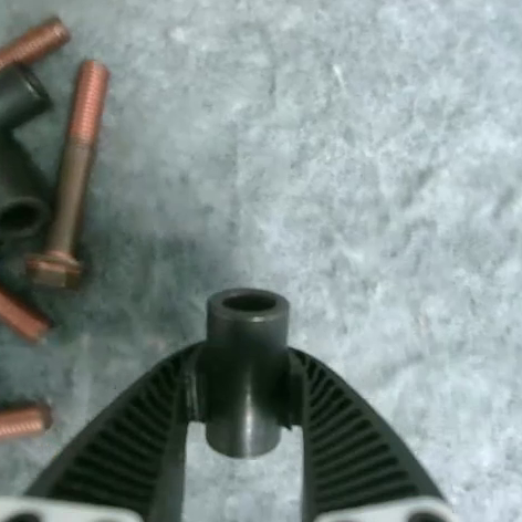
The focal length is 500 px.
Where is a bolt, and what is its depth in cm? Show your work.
Location: (54, 268)
Edges: (51, 285), (82, 64)
Span in pixels = √((82 - 51)² + (285 - 64)²) = 223 px
Actual span ≈ 7.2 cm
Depth = focal length · actual span / span in pixels = 500 · 7.2 / 223 = 16.1 cm
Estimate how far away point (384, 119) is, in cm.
15.8
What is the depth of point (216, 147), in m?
0.161
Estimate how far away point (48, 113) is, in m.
0.167
